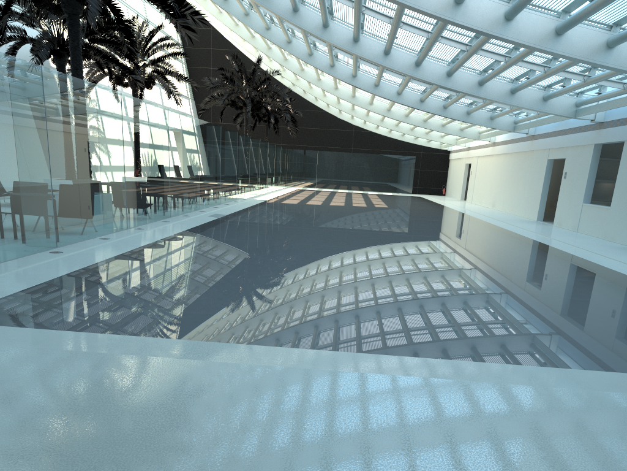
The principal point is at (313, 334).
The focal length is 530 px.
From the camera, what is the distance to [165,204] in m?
13.5

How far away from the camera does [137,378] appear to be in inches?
146

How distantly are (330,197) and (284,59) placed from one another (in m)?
7.24

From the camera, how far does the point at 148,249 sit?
9180mm

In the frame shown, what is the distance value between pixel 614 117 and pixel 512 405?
48.5ft

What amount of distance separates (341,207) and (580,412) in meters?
19.4

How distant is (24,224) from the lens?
25.1ft

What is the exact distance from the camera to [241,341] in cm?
473

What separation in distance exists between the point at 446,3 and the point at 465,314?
6790mm

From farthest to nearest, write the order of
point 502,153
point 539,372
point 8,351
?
point 502,153 > point 539,372 > point 8,351

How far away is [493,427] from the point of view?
3289 millimetres

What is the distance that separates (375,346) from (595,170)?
14885 millimetres

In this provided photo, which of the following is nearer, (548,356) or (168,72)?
(548,356)

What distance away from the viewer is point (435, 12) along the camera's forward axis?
9712 millimetres

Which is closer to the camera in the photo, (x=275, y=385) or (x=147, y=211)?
(x=275, y=385)

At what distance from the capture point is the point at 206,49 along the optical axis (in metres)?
38.3

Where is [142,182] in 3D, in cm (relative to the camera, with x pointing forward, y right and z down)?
(1193, -381, -340)

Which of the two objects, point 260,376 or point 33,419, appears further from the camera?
point 260,376

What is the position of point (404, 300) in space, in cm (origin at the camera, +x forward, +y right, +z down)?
(662, 113, -42)

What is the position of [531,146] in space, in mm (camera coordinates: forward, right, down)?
(21542, 8809, -7604)

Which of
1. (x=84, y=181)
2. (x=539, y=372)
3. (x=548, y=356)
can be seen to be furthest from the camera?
(x=84, y=181)

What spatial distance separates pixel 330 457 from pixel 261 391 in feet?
3.04

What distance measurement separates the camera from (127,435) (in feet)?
9.65
